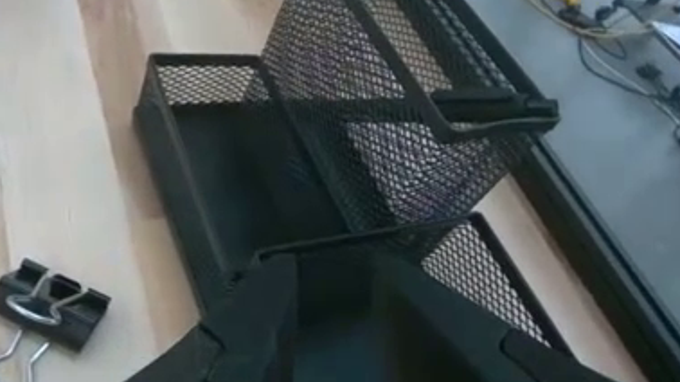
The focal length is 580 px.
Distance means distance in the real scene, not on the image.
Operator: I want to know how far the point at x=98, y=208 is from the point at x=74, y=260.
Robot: Approximately 25 millimetres.
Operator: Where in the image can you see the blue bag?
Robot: Blue bag not visible.
